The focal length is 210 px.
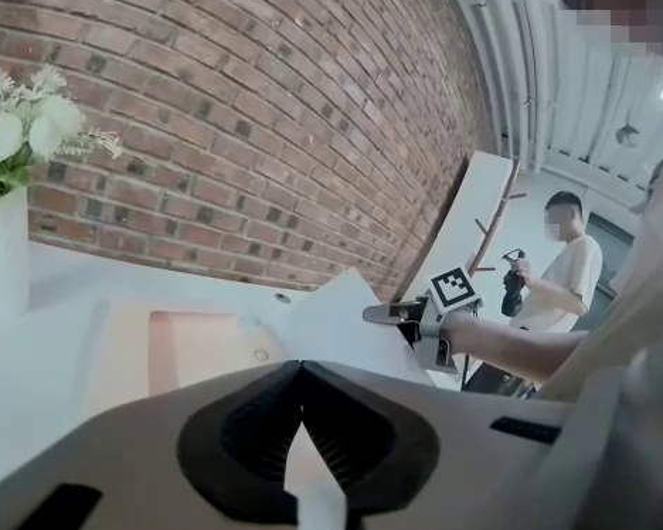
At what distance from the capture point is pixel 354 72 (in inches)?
21.45

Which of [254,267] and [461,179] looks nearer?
[254,267]

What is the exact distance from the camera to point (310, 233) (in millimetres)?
746

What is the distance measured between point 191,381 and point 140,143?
479 mm

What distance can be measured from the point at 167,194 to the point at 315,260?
55.0 centimetres

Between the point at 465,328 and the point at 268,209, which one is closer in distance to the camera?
the point at 465,328

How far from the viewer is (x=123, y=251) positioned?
372mm

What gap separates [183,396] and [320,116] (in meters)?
0.695

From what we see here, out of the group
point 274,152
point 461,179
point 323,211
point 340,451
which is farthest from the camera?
point 461,179

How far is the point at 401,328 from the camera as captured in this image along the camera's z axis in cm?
36.9

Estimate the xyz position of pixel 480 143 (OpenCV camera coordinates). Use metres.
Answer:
(1.288, -0.990, 1.496)

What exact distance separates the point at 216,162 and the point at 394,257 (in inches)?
41.51

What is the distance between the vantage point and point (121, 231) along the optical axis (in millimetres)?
350

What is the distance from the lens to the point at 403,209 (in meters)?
1.070

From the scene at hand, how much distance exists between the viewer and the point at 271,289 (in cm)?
68.8

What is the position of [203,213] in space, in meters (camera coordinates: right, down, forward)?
(-0.323, -0.131, 0.473)

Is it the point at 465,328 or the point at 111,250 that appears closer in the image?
the point at 465,328

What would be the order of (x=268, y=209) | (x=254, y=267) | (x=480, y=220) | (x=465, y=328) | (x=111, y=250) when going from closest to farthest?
(x=465, y=328), (x=111, y=250), (x=268, y=209), (x=254, y=267), (x=480, y=220)

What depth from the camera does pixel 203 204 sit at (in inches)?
18.22

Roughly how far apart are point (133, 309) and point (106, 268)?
23.1 cm

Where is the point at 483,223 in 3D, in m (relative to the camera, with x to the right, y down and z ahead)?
(0.950, -0.247, 1.199)

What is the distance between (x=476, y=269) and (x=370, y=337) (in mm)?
949

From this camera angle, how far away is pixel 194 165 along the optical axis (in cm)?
40.6
